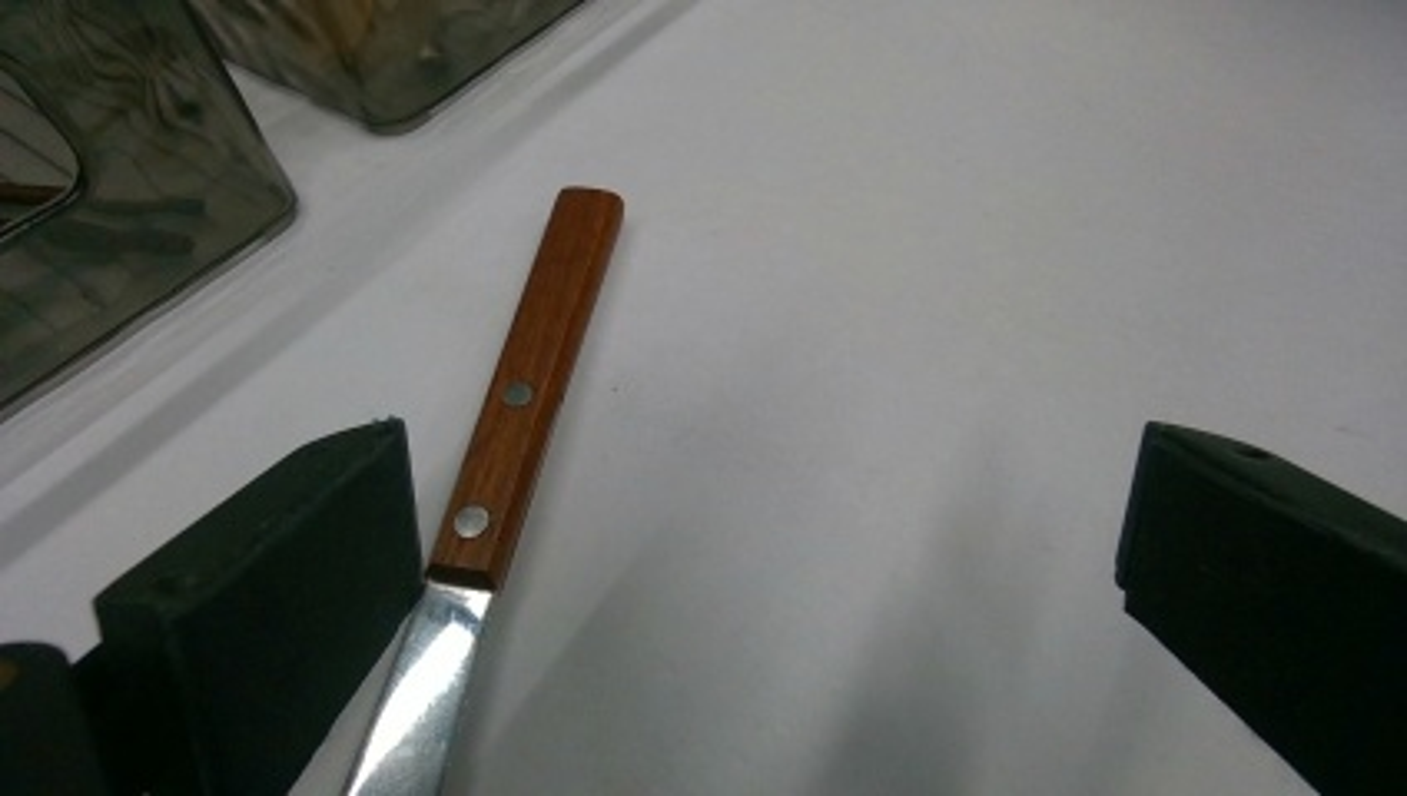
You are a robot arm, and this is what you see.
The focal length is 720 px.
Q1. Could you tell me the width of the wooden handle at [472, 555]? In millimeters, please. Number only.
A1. 13

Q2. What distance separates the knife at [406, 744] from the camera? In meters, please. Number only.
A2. 0.112

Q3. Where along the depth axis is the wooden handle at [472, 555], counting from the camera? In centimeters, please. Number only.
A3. 12.3

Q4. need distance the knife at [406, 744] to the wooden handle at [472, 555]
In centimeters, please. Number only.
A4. 3.0

